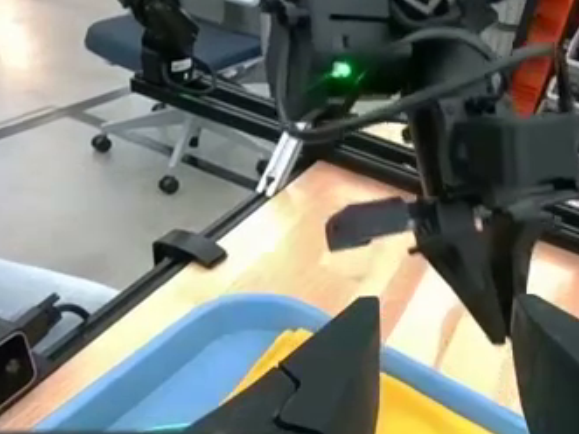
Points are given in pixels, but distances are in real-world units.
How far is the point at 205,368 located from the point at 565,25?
89.08 inches

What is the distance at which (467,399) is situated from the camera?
39.4 centimetres

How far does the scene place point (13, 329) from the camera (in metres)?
0.371

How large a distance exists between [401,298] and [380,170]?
0.684ft

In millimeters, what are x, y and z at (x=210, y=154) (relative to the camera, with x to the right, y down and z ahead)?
(-314, -259, 2447)

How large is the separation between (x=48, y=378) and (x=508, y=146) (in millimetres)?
327

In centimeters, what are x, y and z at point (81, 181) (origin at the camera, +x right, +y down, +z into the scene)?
(-74.1, -13.0, 221.2)

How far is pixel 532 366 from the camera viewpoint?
86mm

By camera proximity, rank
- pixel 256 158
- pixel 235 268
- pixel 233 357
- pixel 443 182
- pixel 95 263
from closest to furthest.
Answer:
pixel 443 182, pixel 233 357, pixel 235 268, pixel 95 263, pixel 256 158

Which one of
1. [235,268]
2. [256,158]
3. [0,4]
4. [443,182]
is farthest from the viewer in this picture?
[0,4]

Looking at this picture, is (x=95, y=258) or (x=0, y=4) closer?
(x=95, y=258)

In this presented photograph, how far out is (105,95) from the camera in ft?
9.230

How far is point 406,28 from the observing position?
307mm

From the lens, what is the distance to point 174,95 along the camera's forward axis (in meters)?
0.766

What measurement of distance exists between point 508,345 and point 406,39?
0.281 m

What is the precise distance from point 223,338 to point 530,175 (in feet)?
0.860

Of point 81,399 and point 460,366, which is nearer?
point 81,399

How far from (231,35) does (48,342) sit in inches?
71.25

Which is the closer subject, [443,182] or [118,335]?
[443,182]

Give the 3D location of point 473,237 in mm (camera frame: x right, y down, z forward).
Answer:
(104, 11, 309)

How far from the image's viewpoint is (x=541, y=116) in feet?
0.877

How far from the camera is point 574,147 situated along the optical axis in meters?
0.277

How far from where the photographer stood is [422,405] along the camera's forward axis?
0.384 metres
